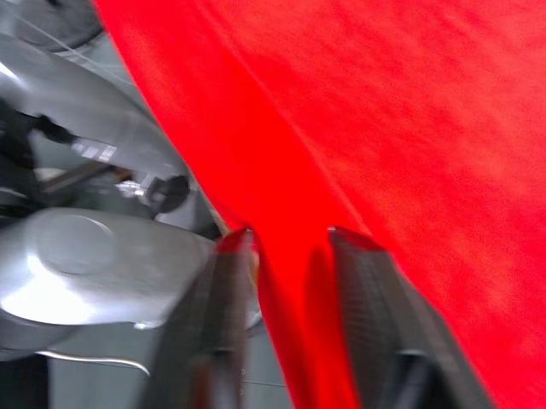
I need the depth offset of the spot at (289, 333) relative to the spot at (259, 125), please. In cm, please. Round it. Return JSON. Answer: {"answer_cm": -4}
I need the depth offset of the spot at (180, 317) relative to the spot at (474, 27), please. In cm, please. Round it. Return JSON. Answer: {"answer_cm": -9}
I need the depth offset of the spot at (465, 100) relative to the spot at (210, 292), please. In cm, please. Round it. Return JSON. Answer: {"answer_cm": 8}
